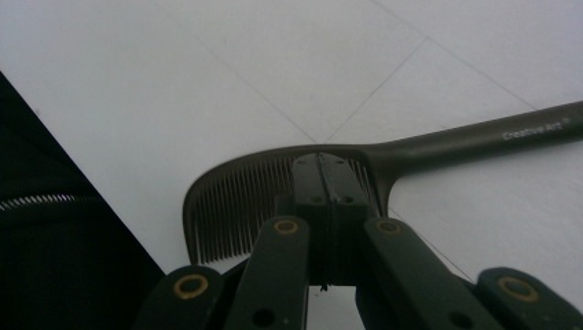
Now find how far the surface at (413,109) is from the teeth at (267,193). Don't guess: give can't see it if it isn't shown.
About 9.4 cm.
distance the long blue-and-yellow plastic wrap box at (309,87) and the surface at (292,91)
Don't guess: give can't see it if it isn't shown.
can't see it
